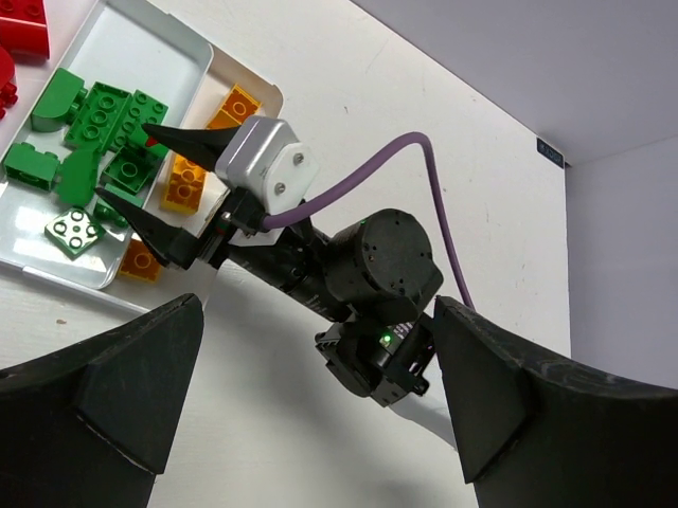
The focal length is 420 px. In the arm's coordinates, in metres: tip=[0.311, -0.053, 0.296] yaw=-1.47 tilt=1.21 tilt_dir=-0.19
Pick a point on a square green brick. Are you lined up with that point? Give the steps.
Square green brick: at (74, 232)
Spot straight below the gripper: (137, 332)
Offset right in the picture ≈ -0.060 m
Offset up in the picture ≈ 0.076 m
Picture right, in the arm's axes = (cos(yaw), sin(yaw)) = (cos(-1.47), sin(-1.47)) = (0.101, -0.995)
Picture up, in the arm's axes = (-sin(yaw), cos(yaw)) = (0.995, 0.101)
Move = offset right × picture right + offset up × picture up = -0.060 × (0.101, -0.995) + 0.076 × (0.995, 0.101) = (0.070, 0.067) m
New position = tip + move = (0.311, -0.053) + (0.070, 0.067) = (0.381, 0.014) m
Length of the move = √(0.070² + 0.067²) = 0.097 m
Lined up (within 0.02 m)? 0.097 ≥ 0.02, so no
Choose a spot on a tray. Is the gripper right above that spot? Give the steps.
Tray: at (130, 47)
Spot straight below the gripper: (137, 332)
Offset right in the picture ≈ -0.036 m
Offset up in the picture ≈ 0.269 m
Picture right, in the arm's axes = (cos(yaw), sin(yaw)) = (cos(-1.47), sin(-1.47)) = (0.101, -0.995)
Picture up, in the arm's axes = (-sin(yaw), cos(yaw)) = (0.995, 0.101)
Move = offset right × picture right + offset up × picture up = -0.036 × (0.101, -0.995) + 0.269 × (0.995, 0.101) = (0.264, 0.063) m
New position = tip + move = (0.311, -0.053) + (0.264, 0.063) = (0.575, 0.010) m
Length of the move = √(0.264² + 0.063²) = 0.271 m
Lined up (within 0.02 m)? 0.271 ≥ 0.02, so no
